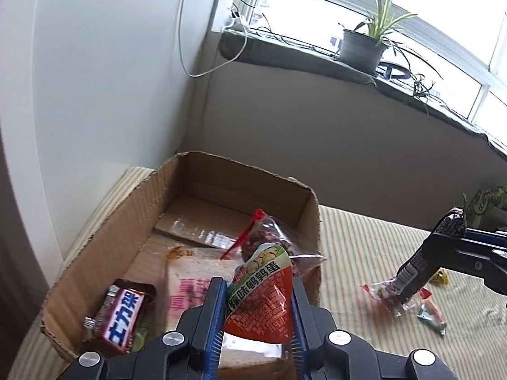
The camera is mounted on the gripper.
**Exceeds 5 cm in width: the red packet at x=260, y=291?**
Nope

